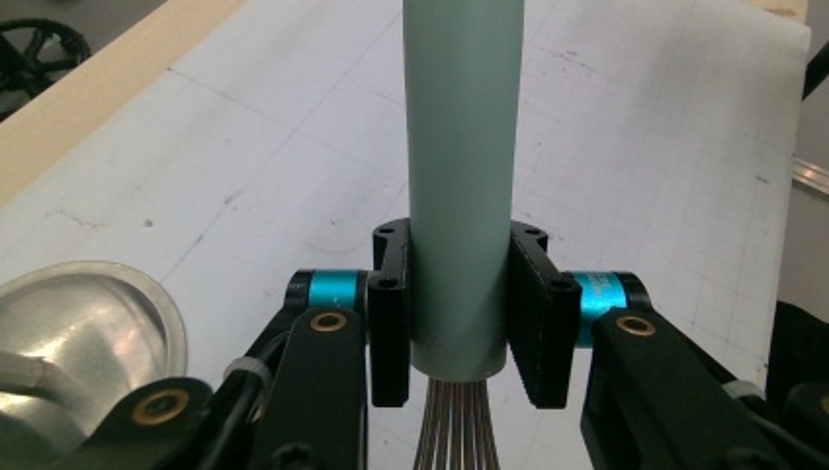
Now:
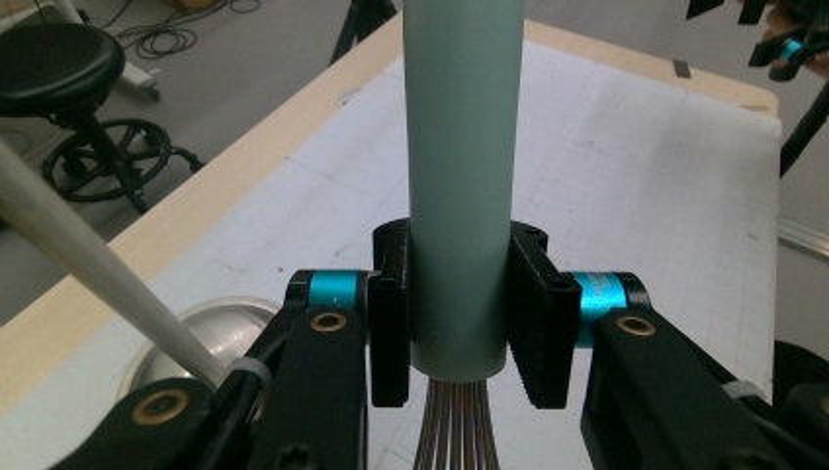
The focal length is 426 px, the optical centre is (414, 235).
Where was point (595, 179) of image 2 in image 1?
[573, 102]
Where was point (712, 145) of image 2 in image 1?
[723, 60]
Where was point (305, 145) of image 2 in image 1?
[196, 52]
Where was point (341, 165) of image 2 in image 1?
[242, 79]
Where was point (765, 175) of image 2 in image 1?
[784, 99]
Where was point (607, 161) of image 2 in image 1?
[590, 78]
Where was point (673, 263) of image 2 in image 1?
[661, 214]
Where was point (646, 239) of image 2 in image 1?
[630, 183]
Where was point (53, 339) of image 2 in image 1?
out of view
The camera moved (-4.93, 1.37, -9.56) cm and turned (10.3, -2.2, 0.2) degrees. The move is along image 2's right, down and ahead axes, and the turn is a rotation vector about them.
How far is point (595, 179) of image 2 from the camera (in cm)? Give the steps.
Match in image 1: (573, 102)
Lens distortion: small
Corrected for the turn = (573, 102) rotated by (-10.3, 2.2, -0.2) degrees = (585, 181)
Disparity in x = 585 - 595 = -10 px
Pixels from centre = 585 - 414 = 171 px
Depth = (focal length * move right - pixels from centre * move ahead) / disparity = (426 * (-4.93) - 171 * (-9.56)) / (-10) = (-2100.18 - (-1634.76)) / (-10) = -465.42 / (-10) = 46.5 cm
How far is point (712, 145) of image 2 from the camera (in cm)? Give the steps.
Match in image 1: (723, 60)
Lens distortion: small
Corrected for the turn = (723, 60) rotated by (-10.3, 2.2, -0.2) degrees = (730, 140)
Disparity in x = 730 - 712 = 18 px
Pixels from centre = 730 - 414 = 316 px
Depth = (focal length * move right - pixels from centre * move ahead) / disparity = (426 * (-4.93) - 316 * (-9.56)) / 18 = (-2100.18 - (-3020.96)) / 18 = 920.78 / 18 = 51.2 cm
